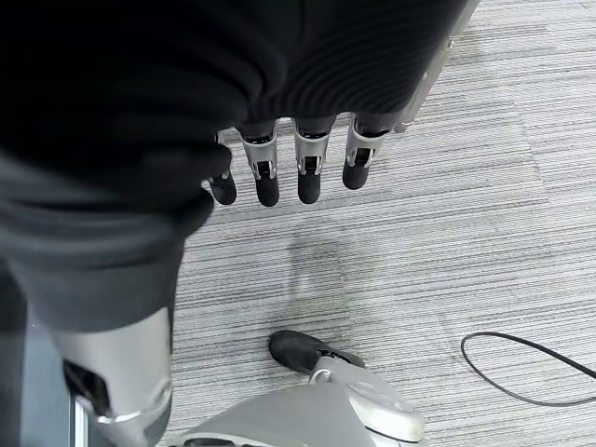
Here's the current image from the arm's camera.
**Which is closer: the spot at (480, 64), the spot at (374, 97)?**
The spot at (374, 97).

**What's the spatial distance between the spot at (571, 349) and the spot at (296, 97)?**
81.2 centimetres.

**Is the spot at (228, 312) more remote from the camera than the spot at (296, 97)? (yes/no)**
Yes.

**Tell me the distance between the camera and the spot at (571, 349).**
57.5 centimetres.

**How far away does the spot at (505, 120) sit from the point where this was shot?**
65.5 centimetres.

